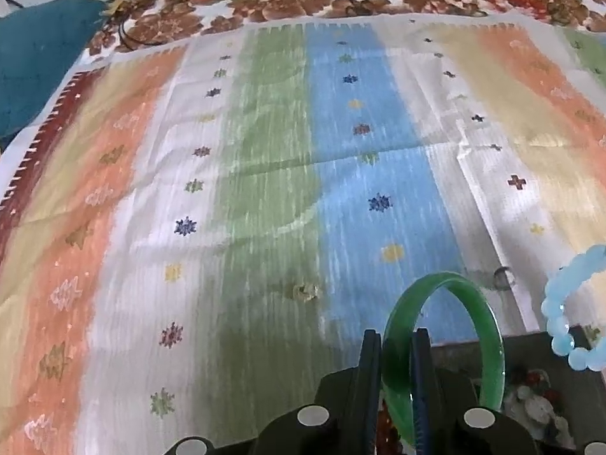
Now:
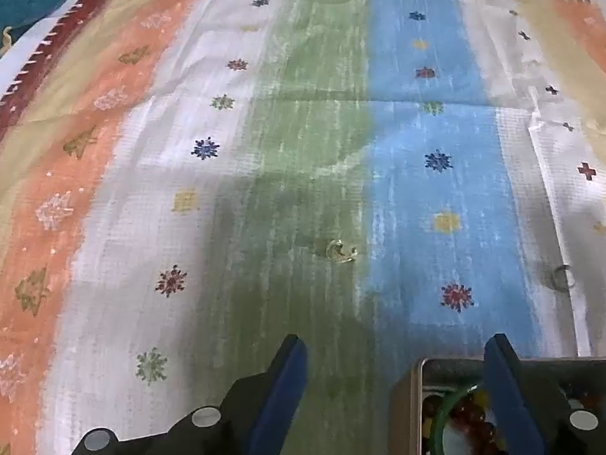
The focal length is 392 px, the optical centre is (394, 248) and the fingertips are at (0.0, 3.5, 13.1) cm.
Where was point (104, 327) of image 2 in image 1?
[120, 381]
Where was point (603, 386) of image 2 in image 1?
[550, 361]
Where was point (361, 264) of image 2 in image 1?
[322, 299]
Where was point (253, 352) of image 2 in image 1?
[242, 381]
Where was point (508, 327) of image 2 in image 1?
[455, 328]
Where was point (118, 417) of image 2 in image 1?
[140, 452]
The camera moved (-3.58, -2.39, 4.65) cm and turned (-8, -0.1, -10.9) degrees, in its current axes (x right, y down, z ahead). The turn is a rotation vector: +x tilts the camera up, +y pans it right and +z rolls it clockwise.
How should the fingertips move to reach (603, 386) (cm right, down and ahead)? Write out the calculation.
Match in image 1: (550, 361)
Lens distortion: too large to triangulate
Depth ≈ 21.1 cm
Right of the camera ≈ 13.2 cm
Down from the camera ≈ 8.7 cm
Offset = (right, down, depth) - fingertips = (13.2, 8.7, 21.1) - (0.0, 3.5, 13.1) = (13.2, 5.2, 8.0) cm
Between the fingers? no
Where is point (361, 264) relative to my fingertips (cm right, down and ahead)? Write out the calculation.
Match in image 1: (322, 299)
Lens distortion: small
With the camera's turn undone = (322, 299) rotated by (8, 0.1, 10.9) degrees = (320, 230)
Disparity in x = 320 - 361 = -41 px
Pixels from centre = 320 - 394 = -74 px
Depth = (focal length · move right - pixels from centre · move ahead) / disparity = (392 · (-3.58) - (-74) · 4.65) / (-41) = (-1403.36 - (-344.1)) / (-41) = -1059.26 / (-41) = 25.8 cm
Right of the camera = (x - centre x) · depth / focal length = (361 - 394) · 25.8 / 392 = -2.2 cm
Down from the camera = (y - centre y) · depth / focal length = (264 - 248) · 25.8 / 392 = 1.1 cm
Offset = (right, down, depth) - fingertips = (-2.2, 1.1, 25.8) - (0.0, 3.5, 13.1) = (-2.2, -2.4, 12.7) cm
Between the fingers? no
